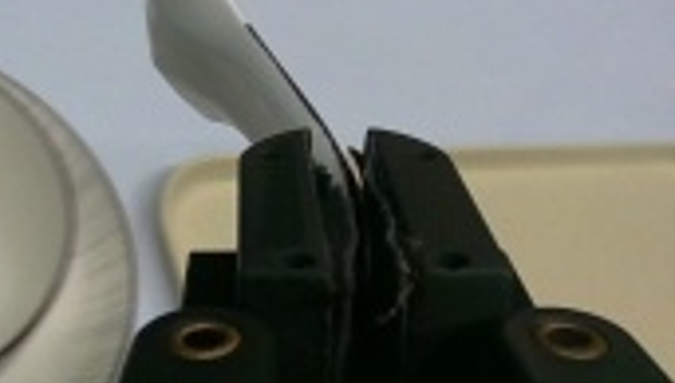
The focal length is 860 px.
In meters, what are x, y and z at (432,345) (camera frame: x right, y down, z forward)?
(0.009, 0.014, 0.081)

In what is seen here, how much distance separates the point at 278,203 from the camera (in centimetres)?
9.3

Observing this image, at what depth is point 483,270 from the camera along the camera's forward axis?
82 mm

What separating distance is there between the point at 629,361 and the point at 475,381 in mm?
16

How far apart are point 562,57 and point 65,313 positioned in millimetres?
399

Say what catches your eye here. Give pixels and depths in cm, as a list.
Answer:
- white spoon (211, 25): 13.9 cm

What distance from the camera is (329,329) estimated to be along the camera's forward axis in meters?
0.08

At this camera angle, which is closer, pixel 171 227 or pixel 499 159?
pixel 171 227

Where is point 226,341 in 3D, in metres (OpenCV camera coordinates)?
(-0.010, 0.013, 0.073)

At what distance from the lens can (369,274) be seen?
0.302ft

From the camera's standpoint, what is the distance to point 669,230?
1.651ft

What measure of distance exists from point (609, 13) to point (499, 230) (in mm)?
285

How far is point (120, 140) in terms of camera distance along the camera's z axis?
0.35 meters

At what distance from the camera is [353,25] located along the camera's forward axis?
48.1cm

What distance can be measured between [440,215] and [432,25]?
1.453 ft

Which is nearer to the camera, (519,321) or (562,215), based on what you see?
(519,321)

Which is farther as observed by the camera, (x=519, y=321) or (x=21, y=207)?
(x=21, y=207)

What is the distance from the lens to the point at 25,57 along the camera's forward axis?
0.35 m
